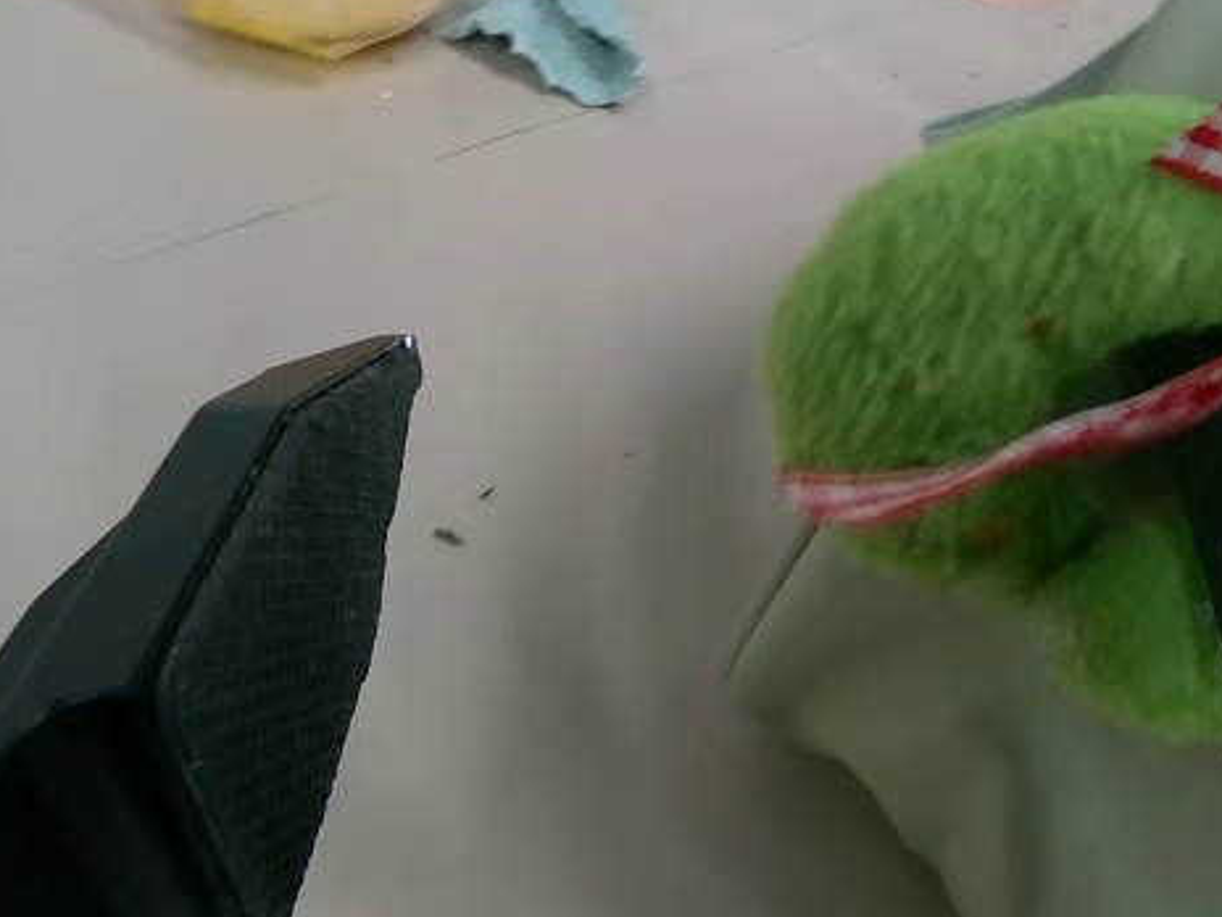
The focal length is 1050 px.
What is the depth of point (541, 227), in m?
0.29
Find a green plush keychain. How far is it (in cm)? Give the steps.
Pixel: (965, 306)
Edge pixels: (1150, 98), (1150, 728)
Apparent size = 728 - 98 = 630 px
True size ~ 5.6 cm
Depth = focal length * true size / apparent size = 1050 * 5.6 / 630 = 9.3 cm
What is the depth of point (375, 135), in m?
0.31
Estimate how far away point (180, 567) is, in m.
0.06
